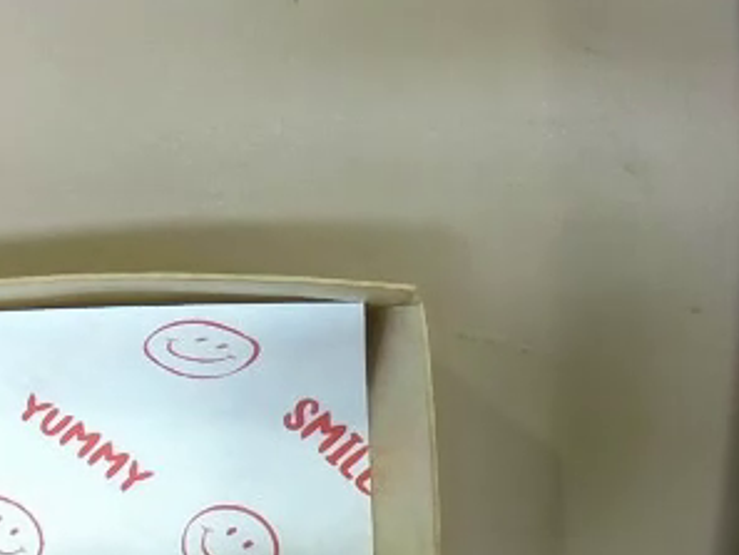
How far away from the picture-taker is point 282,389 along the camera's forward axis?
0.485 ft

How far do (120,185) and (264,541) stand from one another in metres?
0.07

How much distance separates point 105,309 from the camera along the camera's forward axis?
0.13 metres

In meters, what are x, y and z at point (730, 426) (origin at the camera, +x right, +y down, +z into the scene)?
(0.064, 0.024, 0.149)

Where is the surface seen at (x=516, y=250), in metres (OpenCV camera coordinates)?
(0.024, -0.005, 0.145)

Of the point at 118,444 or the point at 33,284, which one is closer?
the point at 33,284

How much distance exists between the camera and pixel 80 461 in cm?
15.1

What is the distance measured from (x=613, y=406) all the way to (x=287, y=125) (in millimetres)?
71

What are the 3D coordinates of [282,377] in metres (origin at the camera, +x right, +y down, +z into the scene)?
(-0.014, 0.016, 0.146)

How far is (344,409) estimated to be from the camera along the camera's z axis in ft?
0.49

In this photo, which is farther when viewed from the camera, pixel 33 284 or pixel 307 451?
pixel 307 451

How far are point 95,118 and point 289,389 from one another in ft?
0.18

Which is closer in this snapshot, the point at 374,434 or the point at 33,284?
the point at 33,284

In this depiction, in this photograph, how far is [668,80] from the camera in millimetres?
138

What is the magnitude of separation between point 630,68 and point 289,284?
0.06m

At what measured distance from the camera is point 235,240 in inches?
5.78

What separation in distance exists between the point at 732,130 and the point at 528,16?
0.04 m

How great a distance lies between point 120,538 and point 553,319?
8.8 centimetres

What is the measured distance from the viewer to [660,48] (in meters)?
0.14

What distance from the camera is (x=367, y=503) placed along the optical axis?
6.10 inches

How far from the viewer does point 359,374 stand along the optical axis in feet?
0.48
